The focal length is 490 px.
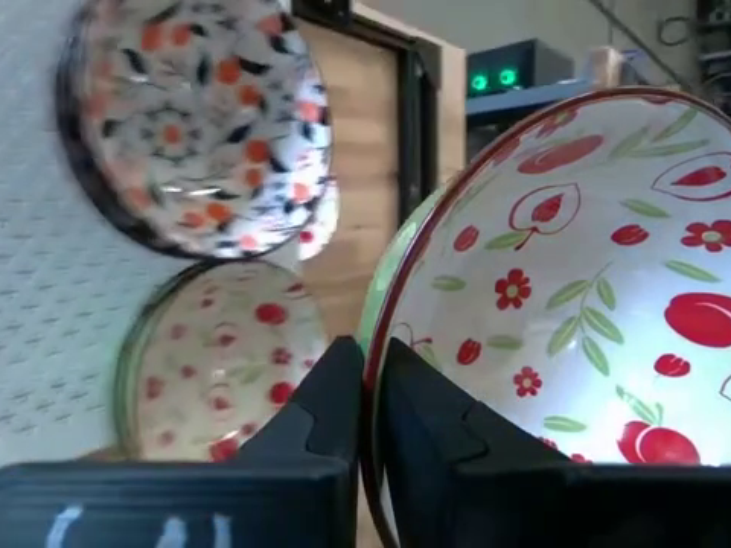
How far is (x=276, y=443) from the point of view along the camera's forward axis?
6.0cm

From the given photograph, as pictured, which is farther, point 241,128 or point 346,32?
point 346,32

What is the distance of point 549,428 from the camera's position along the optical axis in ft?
0.487

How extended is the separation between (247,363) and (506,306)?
0.577ft

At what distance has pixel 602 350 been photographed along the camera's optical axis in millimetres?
156

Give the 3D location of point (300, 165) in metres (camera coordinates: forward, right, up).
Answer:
(0.252, -0.034, 0.056)

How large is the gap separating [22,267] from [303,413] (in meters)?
0.206

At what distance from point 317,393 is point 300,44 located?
8.07 inches

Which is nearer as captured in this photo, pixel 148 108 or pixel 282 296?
pixel 148 108

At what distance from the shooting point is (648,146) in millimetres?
132

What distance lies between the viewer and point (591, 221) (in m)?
0.146

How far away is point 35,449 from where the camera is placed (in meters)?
0.220

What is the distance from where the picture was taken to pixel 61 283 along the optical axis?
0.225m

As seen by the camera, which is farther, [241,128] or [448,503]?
[241,128]

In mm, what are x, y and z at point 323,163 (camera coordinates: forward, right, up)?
(251, -22, 56)

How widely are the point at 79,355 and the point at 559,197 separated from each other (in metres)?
0.225

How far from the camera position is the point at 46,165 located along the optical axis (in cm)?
21.6

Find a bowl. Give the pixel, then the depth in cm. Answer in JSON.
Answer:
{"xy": [585, 289], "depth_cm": 15.4}
